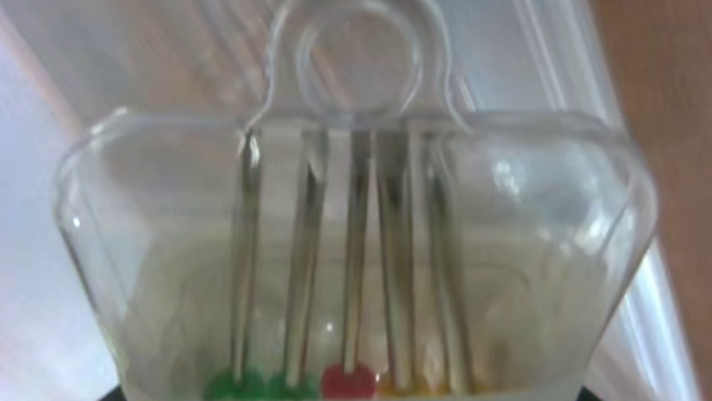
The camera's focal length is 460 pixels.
Q1. Of the two, the spot at pixel (17, 295) and the spot at pixel (243, 94), which one is farther back?
A1. The spot at pixel (17, 295).

Q2. Is it more than 90 millimetres from the camera to the spot at pixel (607, 95)? Write 1 for yes and 0 for no.
A2. 1

Q3. I'm wondering how far the spot at pixel (14, 192) is from the spot at pixel (243, 94).
A3. 119 millimetres.

